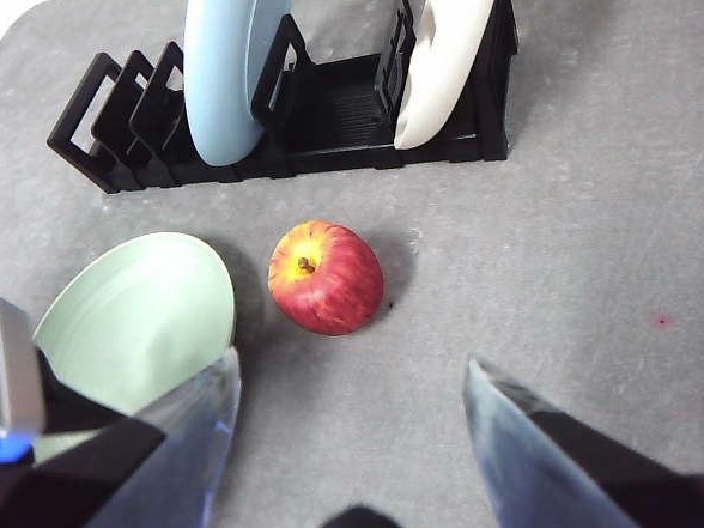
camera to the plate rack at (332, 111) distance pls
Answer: About 47.2cm.
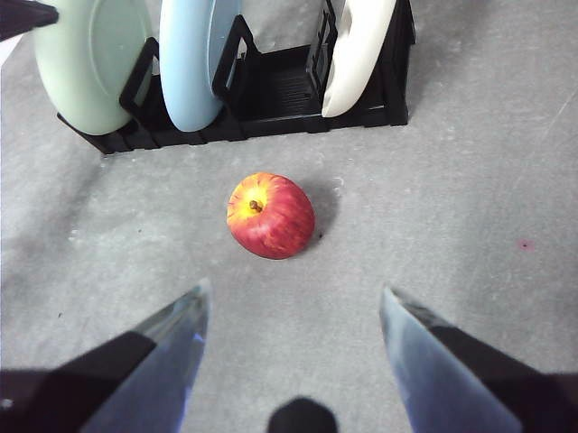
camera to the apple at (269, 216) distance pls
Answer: About 31.7cm.
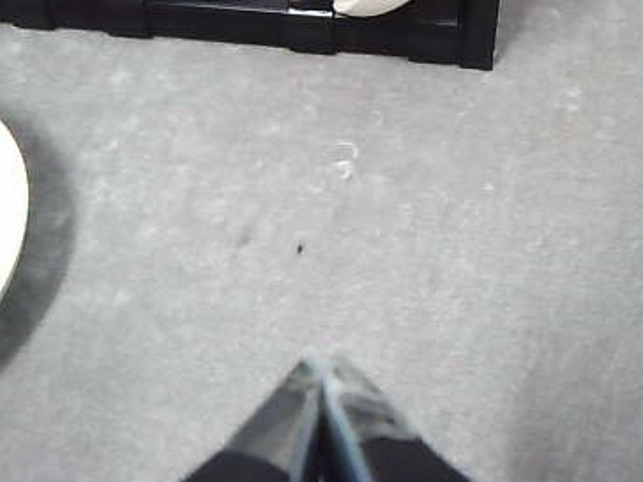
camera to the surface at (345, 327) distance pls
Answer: About 31.0cm.
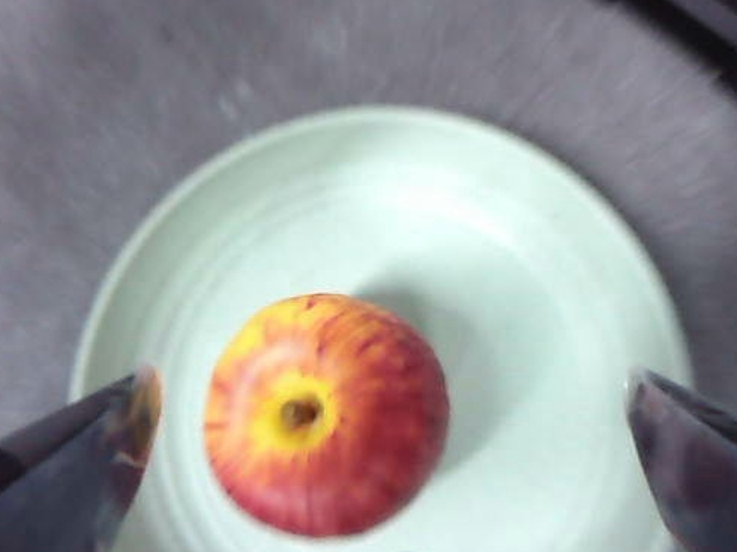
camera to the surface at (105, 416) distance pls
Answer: About 11.1cm.
